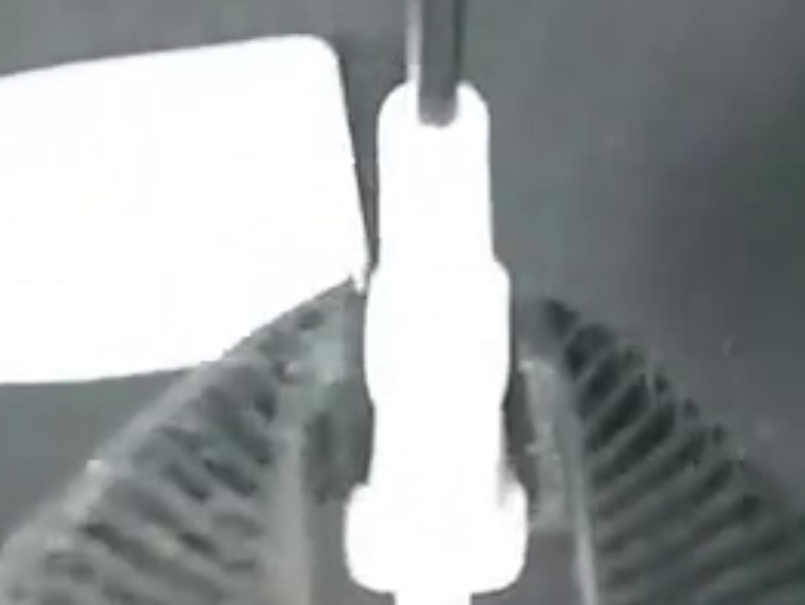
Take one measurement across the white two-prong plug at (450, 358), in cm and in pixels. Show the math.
Real size ~ 1.3 cm
Edges: (362, 358), (510, 358)
Size in the image = 510 - 362 = 148 px
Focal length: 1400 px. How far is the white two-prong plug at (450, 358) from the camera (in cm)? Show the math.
Depth = focal length * real size / size in the image = 1400 * 1.3 / 148 = 12.3 cm
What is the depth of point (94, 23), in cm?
16.5
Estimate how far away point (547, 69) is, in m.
0.165
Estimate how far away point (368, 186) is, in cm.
16.9
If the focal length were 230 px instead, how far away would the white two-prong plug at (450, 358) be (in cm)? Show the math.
Depth = focal length * real size / size in the image = 230 * 1.3 / 148 = 2.0 cm
